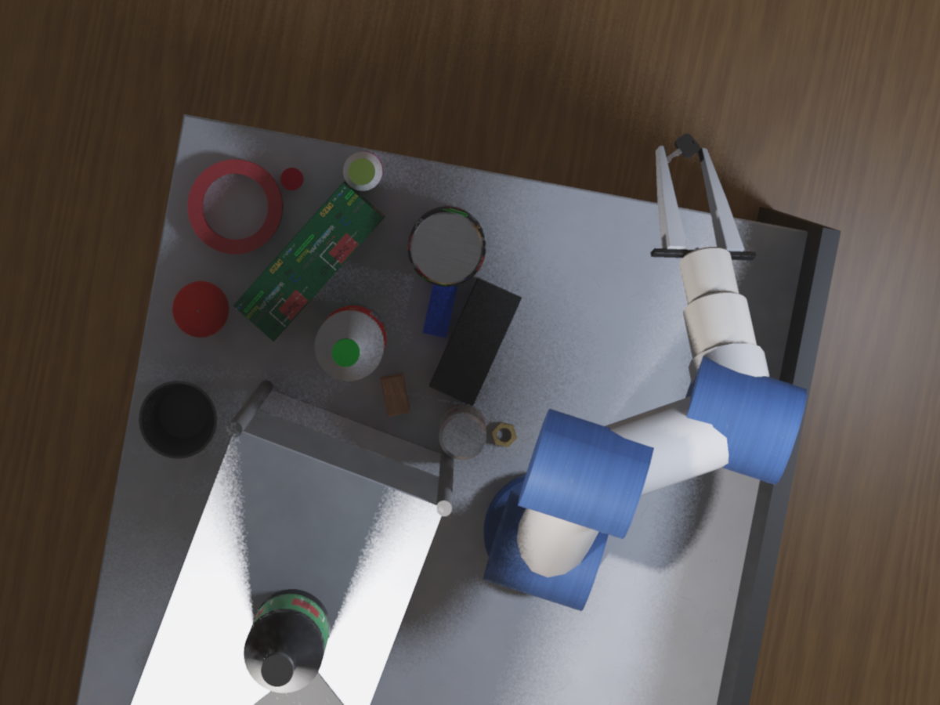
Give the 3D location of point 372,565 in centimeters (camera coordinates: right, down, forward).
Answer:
(-9.7, 21.3, 380.3)

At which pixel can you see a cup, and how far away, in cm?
(178, 419), 438.4 cm

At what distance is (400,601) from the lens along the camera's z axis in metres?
3.805

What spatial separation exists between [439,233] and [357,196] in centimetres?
10.9

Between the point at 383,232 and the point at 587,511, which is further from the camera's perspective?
the point at 383,232

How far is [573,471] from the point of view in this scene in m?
3.883

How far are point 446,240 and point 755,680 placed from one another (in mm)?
1168

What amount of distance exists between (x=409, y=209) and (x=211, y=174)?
9.03 inches

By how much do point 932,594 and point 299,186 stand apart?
49.54 inches

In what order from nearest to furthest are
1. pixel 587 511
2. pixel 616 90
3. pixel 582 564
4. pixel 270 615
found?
pixel 270 615 → pixel 587 511 → pixel 582 564 → pixel 616 90

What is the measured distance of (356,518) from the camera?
3.800 m

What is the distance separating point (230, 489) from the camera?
379.8 centimetres

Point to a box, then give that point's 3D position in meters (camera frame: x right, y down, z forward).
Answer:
(475, 341), at (0.006, -0.012, 4.341)

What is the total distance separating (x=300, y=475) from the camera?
149.51 inches

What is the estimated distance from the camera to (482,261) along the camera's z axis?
4.257m

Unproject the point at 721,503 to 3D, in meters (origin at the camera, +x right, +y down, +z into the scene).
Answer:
(0.289, 0.174, 4.394)

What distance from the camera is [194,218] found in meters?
4.349

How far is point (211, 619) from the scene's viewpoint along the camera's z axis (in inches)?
149.87

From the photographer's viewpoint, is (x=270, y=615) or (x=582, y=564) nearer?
(x=270, y=615)
